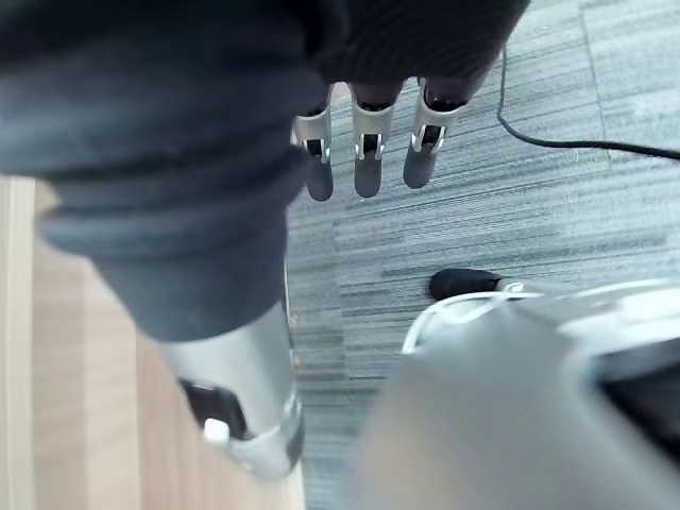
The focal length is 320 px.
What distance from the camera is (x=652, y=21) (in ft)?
1.689

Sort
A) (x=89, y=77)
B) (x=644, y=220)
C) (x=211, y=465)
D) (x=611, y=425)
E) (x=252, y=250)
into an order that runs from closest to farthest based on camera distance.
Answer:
(x=89, y=77)
(x=252, y=250)
(x=611, y=425)
(x=644, y=220)
(x=211, y=465)

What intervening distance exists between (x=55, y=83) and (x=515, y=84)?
721 mm

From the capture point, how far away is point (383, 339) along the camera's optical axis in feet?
2.010

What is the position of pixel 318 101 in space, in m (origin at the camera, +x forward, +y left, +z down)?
(0.066, 0.002, -0.034)

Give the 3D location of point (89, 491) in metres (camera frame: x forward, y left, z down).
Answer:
(0.599, 0.448, 0.419)

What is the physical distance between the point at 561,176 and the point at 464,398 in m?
0.542

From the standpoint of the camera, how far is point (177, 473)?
648 millimetres

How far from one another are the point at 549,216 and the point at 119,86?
2.095 feet

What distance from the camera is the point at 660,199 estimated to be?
0.487 meters

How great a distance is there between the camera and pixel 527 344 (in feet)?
0.625

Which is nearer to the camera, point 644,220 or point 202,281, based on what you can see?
point 202,281

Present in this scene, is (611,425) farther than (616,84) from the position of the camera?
No

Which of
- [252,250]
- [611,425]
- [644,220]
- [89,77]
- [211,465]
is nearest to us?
[89,77]

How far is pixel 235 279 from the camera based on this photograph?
2.38 inches

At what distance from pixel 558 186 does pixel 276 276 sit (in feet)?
2.052

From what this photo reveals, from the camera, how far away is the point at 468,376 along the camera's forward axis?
173 mm

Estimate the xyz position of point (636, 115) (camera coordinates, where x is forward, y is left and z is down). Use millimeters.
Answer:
(507, -493, -244)

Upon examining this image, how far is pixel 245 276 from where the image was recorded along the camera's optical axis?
0.062 metres

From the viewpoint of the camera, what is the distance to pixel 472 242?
57.5cm

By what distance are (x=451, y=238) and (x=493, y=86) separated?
0.289m

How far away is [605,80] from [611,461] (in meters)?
0.670

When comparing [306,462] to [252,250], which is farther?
[306,462]
